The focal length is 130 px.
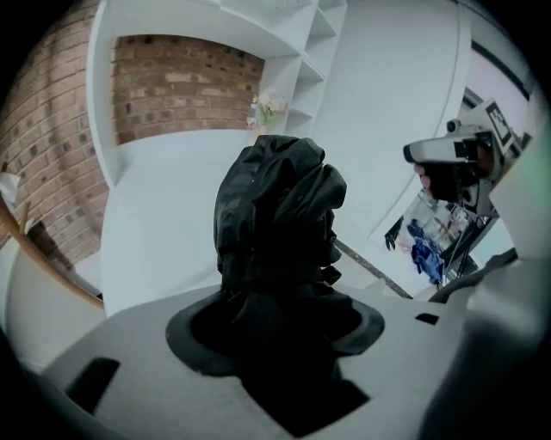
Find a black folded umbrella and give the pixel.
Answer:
(276, 224)

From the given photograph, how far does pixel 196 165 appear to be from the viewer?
0.444 m

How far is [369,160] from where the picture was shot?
80.7 cm

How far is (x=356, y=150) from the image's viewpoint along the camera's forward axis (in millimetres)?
839

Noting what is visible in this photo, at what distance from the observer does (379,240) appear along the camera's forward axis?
0.987 meters

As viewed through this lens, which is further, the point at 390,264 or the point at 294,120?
the point at 390,264

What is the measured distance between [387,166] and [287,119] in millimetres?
799

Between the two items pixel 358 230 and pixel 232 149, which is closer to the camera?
pixel 232 149

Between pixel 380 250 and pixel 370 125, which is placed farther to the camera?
pixel 380 250

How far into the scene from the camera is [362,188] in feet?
3.061

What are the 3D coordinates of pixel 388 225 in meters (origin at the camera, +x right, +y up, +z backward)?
(0.950, -0.044, -0.892)

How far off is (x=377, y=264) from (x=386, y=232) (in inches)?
14.48

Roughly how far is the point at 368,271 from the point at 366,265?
0.079m

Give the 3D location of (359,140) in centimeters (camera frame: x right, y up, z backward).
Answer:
(63.2, 60.5, -79.2)

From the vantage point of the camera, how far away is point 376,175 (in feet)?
2.690

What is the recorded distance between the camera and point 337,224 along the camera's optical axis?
4.007 ft

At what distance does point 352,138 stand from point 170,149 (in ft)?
3.786

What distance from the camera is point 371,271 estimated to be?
109.4 cm
